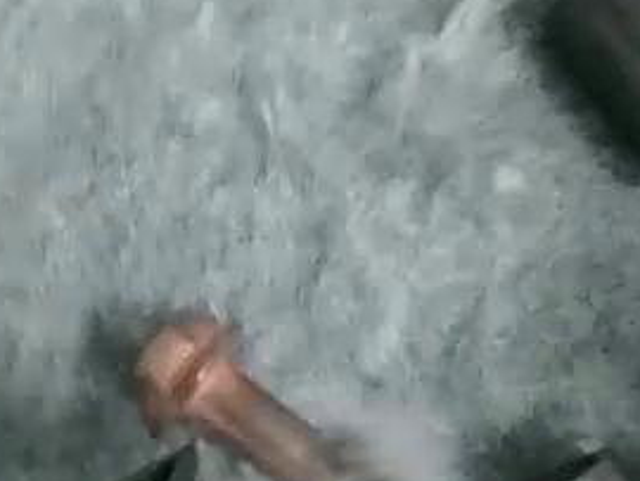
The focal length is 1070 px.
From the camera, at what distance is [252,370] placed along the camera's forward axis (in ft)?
0.510

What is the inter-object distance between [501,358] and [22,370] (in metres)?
0.070

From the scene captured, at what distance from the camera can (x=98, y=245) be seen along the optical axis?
15.9 centimetres

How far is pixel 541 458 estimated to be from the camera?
15.5 centimetres

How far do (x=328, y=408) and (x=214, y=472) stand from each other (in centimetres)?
1.9

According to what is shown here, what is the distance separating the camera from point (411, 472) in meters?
0.153

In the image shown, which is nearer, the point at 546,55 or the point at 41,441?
the point at 41,441

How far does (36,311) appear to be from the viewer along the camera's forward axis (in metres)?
0.156

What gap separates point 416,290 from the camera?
0.160 m

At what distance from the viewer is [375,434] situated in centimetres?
15.4

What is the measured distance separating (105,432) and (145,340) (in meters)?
0.015

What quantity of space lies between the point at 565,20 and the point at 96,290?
8.0 cm

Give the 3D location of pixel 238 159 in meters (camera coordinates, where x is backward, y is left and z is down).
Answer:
(-0.164, 0.013, -0.012)

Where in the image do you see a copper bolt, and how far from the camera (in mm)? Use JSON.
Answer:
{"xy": [188, 377], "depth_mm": 142}

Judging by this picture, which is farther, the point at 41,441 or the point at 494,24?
the point at 494,24

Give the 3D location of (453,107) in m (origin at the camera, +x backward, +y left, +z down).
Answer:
(-0.168, -0.020, -0.020)

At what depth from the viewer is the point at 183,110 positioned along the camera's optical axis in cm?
16.6
